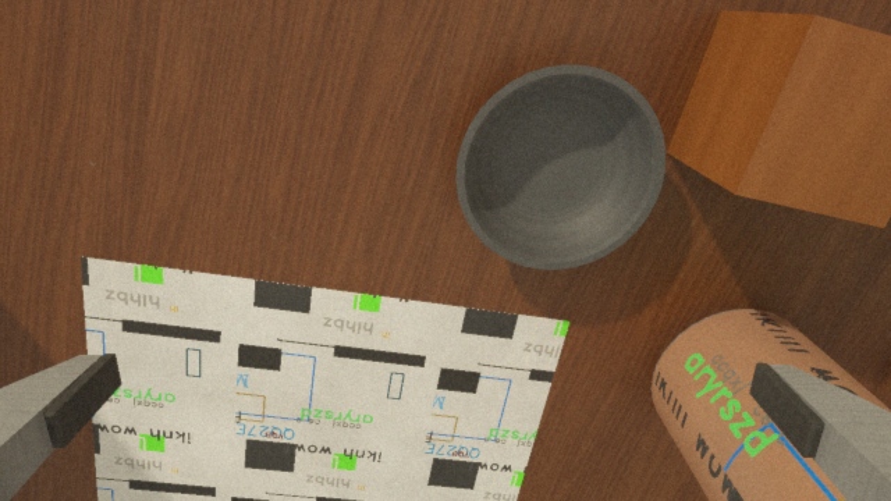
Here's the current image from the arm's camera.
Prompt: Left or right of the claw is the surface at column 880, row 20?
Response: Right.

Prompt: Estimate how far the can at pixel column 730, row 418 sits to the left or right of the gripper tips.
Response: Right: 10.8 centimeters.

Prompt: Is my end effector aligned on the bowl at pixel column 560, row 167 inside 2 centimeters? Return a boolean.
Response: False

